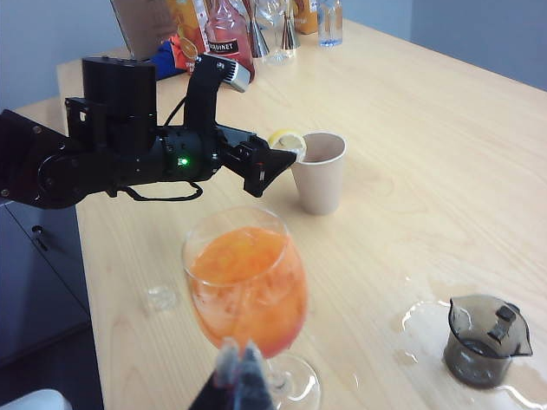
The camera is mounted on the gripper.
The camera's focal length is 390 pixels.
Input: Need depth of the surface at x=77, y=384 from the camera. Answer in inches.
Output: about 46.3 inches
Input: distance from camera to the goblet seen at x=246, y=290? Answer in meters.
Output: about 0.220 meters
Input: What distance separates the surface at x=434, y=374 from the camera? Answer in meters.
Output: about 0.352 meters
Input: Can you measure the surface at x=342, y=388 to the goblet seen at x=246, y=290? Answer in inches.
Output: about 7.6 inches
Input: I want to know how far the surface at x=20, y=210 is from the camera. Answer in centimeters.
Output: about 99.9 centimeters
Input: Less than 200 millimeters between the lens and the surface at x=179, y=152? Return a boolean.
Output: false
